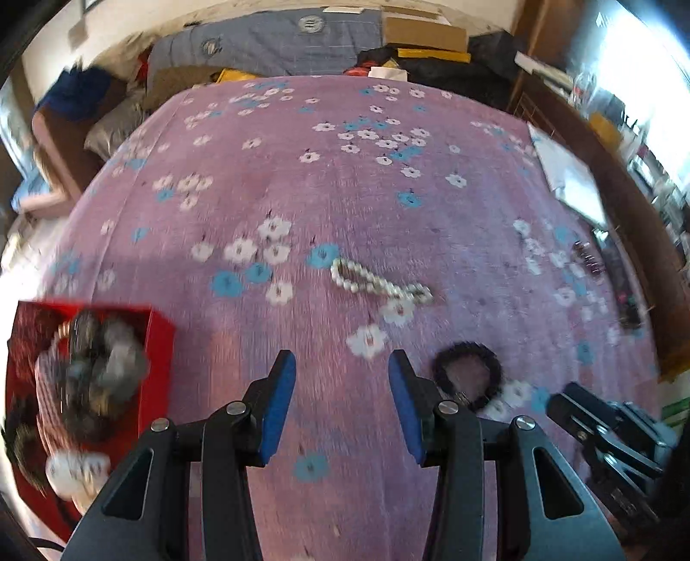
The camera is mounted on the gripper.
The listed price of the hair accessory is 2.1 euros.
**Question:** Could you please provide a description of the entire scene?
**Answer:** A surface covered with a purple floral cloth holds a strand of white beads and a dark band, with a red container of assorted items at the left. Black gripper fingers with blue pads extend into view from the bottom, and a cardboard box and other belongings are visible in the background.

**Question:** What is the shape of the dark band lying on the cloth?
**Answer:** The dark band is roughly circular, like a ring.

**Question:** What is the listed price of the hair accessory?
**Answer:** The listed price is 2.1 euros.

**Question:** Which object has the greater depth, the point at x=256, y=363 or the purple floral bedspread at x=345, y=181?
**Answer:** purple floral bedspread at x=345, y=181

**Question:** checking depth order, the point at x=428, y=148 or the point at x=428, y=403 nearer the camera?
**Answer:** point at x=428, y=403

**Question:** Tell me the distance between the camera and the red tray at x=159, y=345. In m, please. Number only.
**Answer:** 0.14

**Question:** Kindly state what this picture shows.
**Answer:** The picture shows robotic gripper fingers above a flower-patterned purple cloth on which a few small accessories are placed, with a red container of items to the left.

